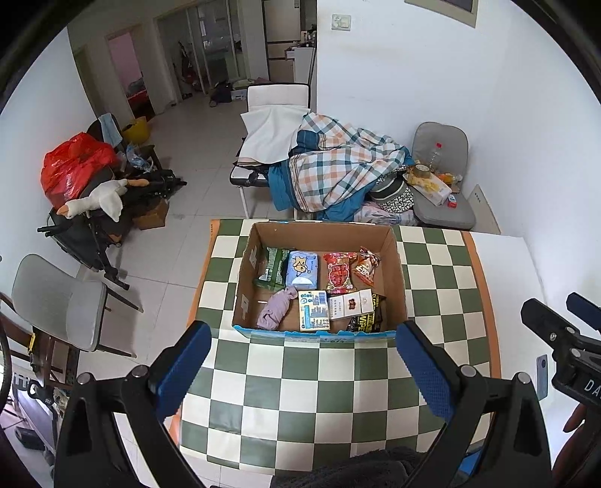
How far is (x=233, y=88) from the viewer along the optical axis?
283.4cm

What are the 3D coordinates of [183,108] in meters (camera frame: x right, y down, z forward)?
(-2.078, -2.583, 3.045)

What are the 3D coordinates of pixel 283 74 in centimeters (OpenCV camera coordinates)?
(-31.0, -289.2, 283.4)

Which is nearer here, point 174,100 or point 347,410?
point 347,410

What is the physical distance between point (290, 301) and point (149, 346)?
1.21m

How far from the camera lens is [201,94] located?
3365 millimetres

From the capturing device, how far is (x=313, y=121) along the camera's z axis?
107.6 centimetres

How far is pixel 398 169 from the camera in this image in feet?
3.53

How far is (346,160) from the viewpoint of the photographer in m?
1.05

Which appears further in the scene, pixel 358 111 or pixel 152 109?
pixel 152 109

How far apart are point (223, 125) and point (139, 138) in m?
1.39

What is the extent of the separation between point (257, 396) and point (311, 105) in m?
1.42

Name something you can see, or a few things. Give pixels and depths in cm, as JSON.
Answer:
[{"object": "checkered table", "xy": [301, 375], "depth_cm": 45.2}, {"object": "cardboard box", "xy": [323, 233], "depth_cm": 54.9}, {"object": "lilac cloth", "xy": [276, 308], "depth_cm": 48.4}]

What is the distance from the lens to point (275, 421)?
39.8 cm

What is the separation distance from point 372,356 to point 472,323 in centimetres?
31.0

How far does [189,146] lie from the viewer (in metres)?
2.24

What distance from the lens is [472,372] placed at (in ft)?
0.20

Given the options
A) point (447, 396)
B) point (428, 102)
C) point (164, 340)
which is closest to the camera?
point (447, 396)
